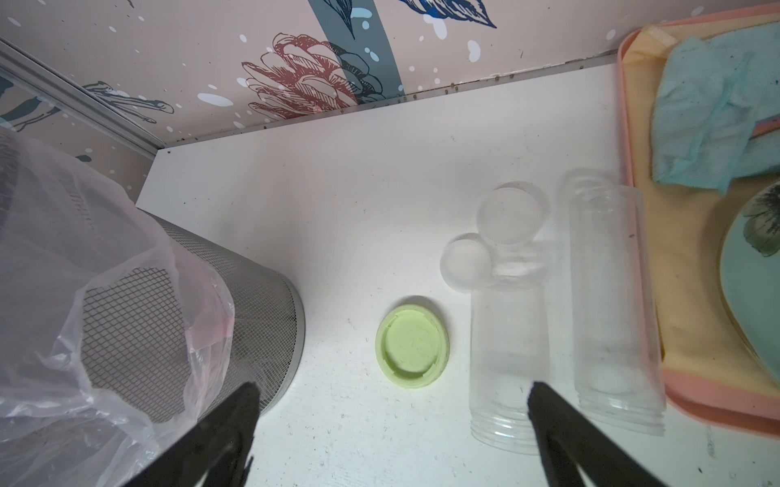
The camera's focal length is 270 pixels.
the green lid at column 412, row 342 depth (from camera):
30.0 cm
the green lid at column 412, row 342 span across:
8.0 cm
